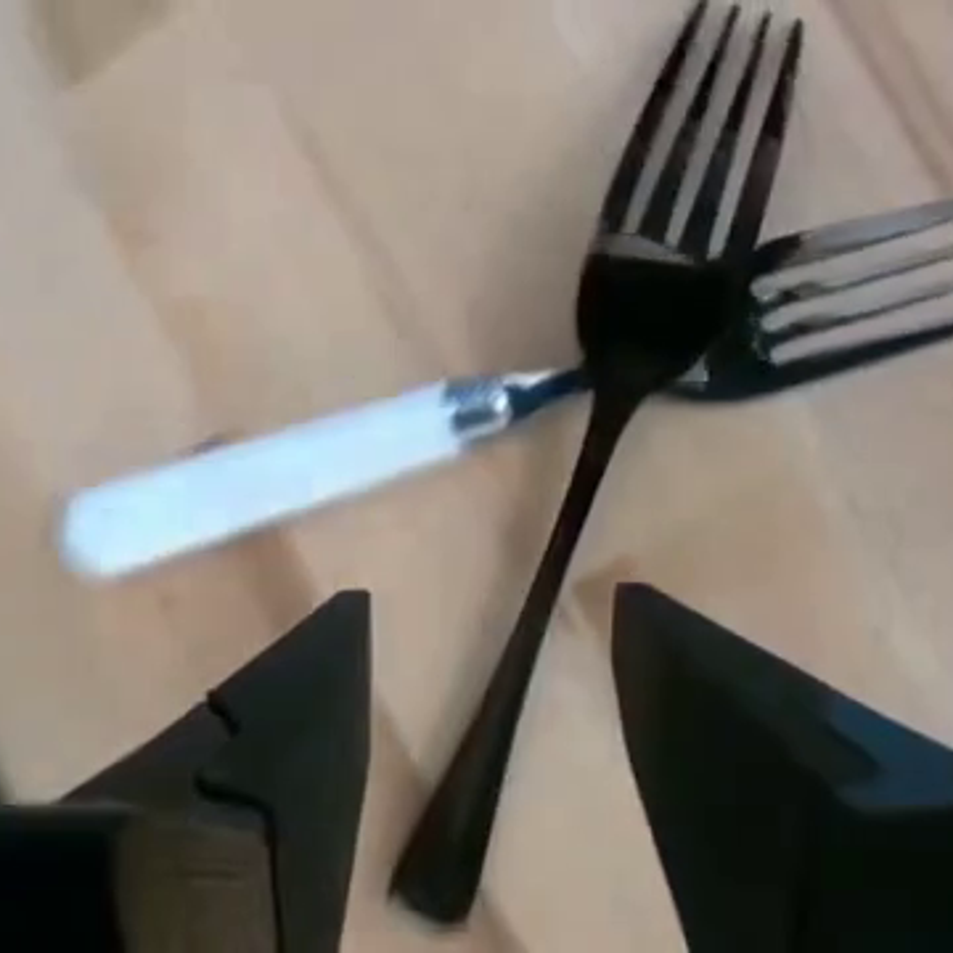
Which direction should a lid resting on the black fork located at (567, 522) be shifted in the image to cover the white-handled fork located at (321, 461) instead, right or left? left
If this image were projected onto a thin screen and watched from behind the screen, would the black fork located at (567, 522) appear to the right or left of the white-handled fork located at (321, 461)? left
